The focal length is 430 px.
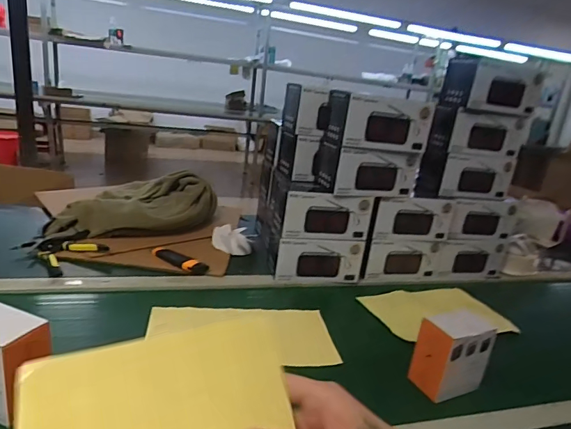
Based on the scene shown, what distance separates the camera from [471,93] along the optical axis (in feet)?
3.131

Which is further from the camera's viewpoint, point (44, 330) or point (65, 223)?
point (65, 223)

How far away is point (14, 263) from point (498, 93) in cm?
112.5

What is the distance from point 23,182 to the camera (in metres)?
1.781

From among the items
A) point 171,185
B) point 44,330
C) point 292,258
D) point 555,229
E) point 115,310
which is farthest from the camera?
point 555,229

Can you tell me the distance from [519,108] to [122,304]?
0.988 m

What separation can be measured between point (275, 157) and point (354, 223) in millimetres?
271

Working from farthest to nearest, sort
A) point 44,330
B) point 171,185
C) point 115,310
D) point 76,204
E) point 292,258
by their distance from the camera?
point 171,185 > point 76,204 > point 292,258 > point 115,310 > point 44,330

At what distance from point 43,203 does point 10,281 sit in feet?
1.537

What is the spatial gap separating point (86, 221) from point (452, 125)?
2.894ft

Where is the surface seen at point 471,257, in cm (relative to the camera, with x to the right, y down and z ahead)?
(48.6, 11.2, 111.7)

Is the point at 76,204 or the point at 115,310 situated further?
the point at 76,204

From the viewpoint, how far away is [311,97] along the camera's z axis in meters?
0.926

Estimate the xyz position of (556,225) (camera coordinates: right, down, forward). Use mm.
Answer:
(950, 38, 1494)

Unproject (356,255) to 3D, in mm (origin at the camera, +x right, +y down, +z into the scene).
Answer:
(161, 92, 965)

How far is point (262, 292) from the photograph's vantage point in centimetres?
93.2

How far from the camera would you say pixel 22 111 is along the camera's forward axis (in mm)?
2490

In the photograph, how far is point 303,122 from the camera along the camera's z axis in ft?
3.092

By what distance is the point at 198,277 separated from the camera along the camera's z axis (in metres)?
0.907

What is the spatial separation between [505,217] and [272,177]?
60.6 cm

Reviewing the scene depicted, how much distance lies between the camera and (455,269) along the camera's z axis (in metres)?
1.109

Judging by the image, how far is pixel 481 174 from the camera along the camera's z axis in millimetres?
1085

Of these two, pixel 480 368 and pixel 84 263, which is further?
pixel 84 263
